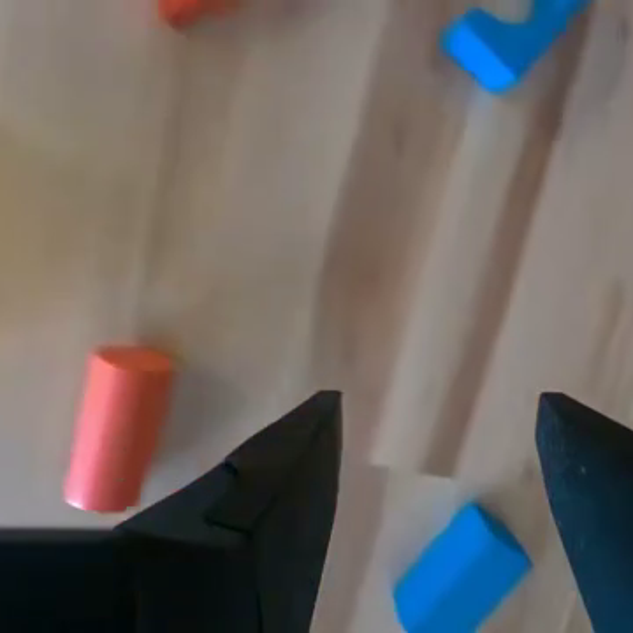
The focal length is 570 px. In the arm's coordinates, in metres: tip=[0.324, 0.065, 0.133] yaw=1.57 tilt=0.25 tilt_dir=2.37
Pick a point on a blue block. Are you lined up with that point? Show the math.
Blue block: pixel (459, 563)
Going straight down, the gripper lands at: (364, 310)
Offset right in the picture ≈ 0.038 m
Offset up in the picture ≈ -0.112 m
Picture right, in the arm's axes = (cos(yaw), sin(yaw)) = (cos(1.57), sin(1.57)) = (0.001, 1.000)
Picture up, in the arm's axes = (-sin(yaw), cos(yaw)) = (-1.000, 0.001)
Move = offset right × picture right + offset up × picture up = 0.038 × (0.001, 1.000) + (-0.112) × (-1.000, 0.001) = (0.112, 0.038) m
Target = tip + move = (0.324, 0.065) + (0.112, 0.038) = (0.436, 0.103) m
Distance to move = √(0.112² + 0.038²) = 0.118 m
Lined up (within 0.02 m)? 0.118 ≥ 0.02, so no
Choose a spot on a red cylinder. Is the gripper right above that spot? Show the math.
Red cylinder: pixel (118, 428)
Going straight down, the gripper lands at: (364, 310)
Offset right in the picture ≈ -0.097 m
Offset up in the picture ≈ -0.038 m
Picture right, in the arm's axes = (cos(yaw), sin(yaw)) = (cos(1.57), sin(1.57)) = (0.001, 1.000)
Picture up, in the arm's axes = (-sin(yaw), cos(yaw)) = (-1.000, 0.001)
Move = offset right × picture right + offset up × picture up = -0.097 × (0.001, 1.000) + (-0.038) × (-1.000, 0.001) = (0.038, -0.097) m
Target = tip + move = (0.324, 0.065) + (0.038, -0.097) = (0.362, -0.032) m
Distance to move = √(0.038² + (-0.097)²) = 0.104 m
Lined up (within 0.02 m)? 0.104 ≥ 0.02, so no
